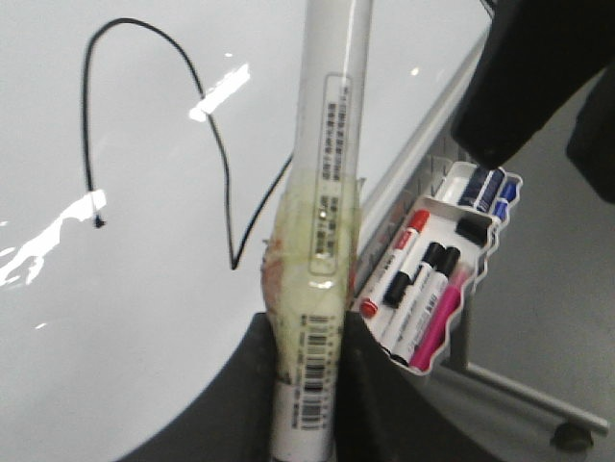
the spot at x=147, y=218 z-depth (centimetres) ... 24.4
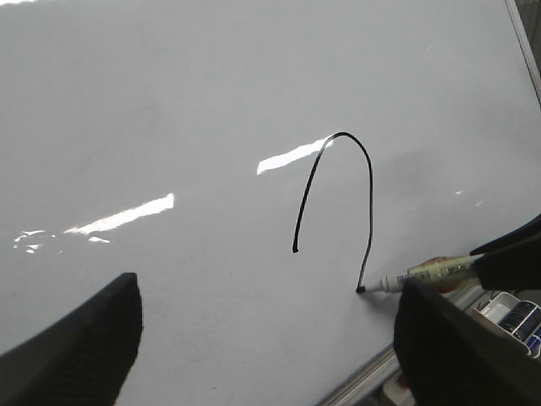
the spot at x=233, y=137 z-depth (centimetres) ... 29.8
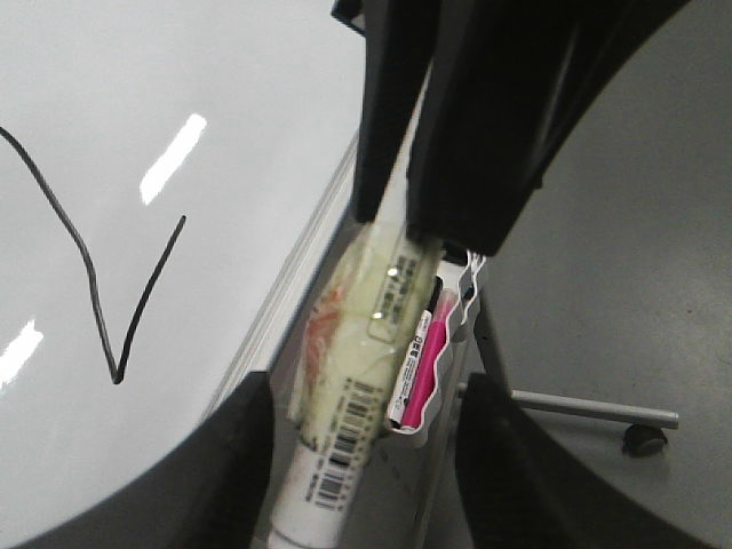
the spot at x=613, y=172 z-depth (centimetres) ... 161.8
